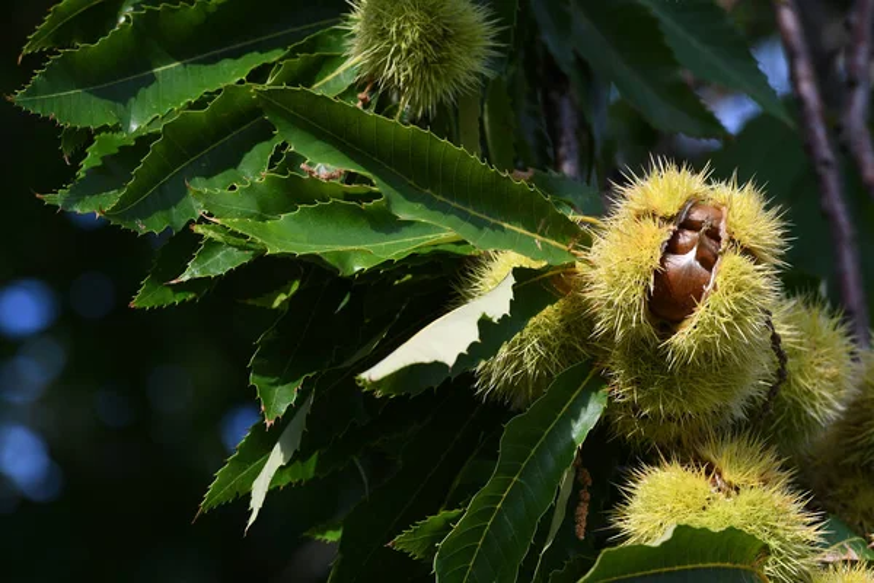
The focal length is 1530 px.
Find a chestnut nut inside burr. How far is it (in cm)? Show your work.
Position in the image: (688, 263)
Edge pixels: (664, 319), (711, 206)
Apparent size = √((711 - 664)² + (319 - 206)²) = 122 px
True size ≈ 3.7 cm
Distance from the camera = focal length · true size / apparent size = 1530 · 3.7 / 122 = 46.4 cm
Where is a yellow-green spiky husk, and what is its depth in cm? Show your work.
Position in the image: (717, 325)
Edge pixels: (673, 442), (691, 171)
Apparent size = √((691 - 673)² + (442 - 171)²) = 272 px
True size ≈ 8.2 cm
Distance from the camera = focal length · true size / apparent size = 1530 · 8.2 / 272 = 46.1 cm
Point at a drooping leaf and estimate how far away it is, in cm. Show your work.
Position in the image: (424, 174)
Edge pixels: (258, 92), (570, 247)
Apparent size = √((570 - 258)² + (247 - 92)²) = 348 px
True size ≈ 10.5 cm
Distance from the camera = focal length · true size / apparent size = 1530 · 10.5 / 348 = 46.2 cm
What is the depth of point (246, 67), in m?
0.532
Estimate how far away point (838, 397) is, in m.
0.523
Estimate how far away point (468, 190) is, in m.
0.466
